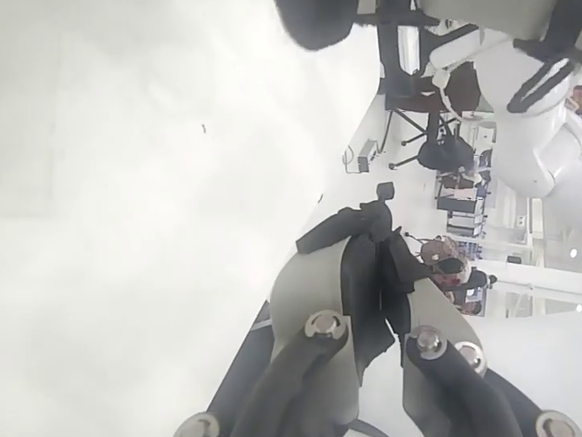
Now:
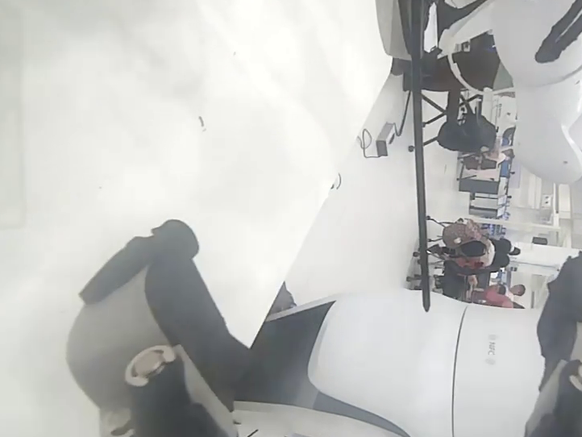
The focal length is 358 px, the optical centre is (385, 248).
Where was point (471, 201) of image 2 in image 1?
[449, 220]
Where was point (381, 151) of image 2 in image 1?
[363, 168]
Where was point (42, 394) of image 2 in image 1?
[44, 387]
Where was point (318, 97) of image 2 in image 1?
[311, 114]
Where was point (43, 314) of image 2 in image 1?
[50, 307]
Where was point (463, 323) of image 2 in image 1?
hidden
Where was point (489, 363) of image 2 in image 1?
hidden
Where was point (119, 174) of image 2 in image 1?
[129, 177]
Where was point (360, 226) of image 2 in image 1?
hidden
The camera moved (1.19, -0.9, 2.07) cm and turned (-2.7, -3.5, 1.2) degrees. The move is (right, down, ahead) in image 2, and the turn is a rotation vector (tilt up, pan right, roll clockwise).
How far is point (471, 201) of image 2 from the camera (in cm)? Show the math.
Match in image 1: (449, 220)
Lens distortion: small
Without the rotation = (449, 220) rotated by (2.7, 3.5, -1.2) degrees = (471, 201)
Shift in x = 471 - 471 = 0 px, too small to triangulate
Estimated depth ≈ 488.3 cm
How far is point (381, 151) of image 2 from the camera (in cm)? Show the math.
Match in image 1: (363, 168)
Lens distortion: small
Without the rotation = (363, 168) rotated by (2.7, 3.5, -1.2) degrees = (383, 151)
Shift in x = 383 - 381 = 2 px, too small to triangulate
Estimated depth ≈ 259.8 cm
